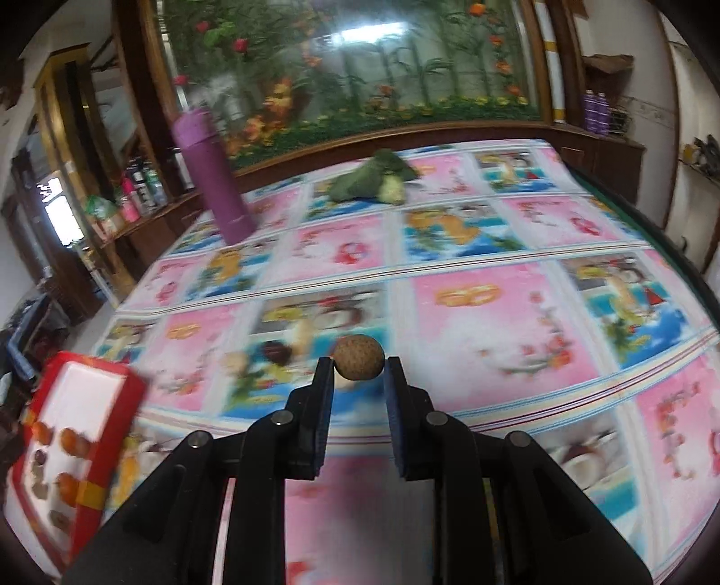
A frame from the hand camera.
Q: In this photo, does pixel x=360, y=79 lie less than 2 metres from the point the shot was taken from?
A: Yes
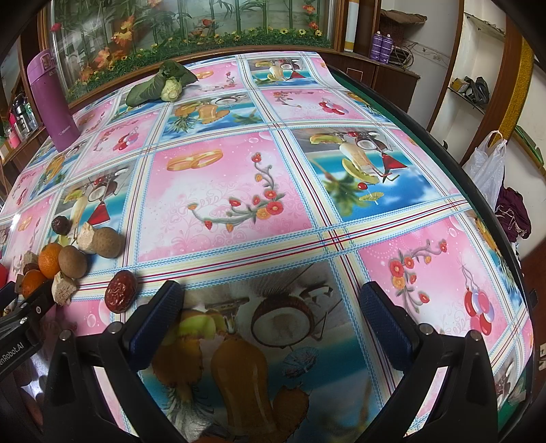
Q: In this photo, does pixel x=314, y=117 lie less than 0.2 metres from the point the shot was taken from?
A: No
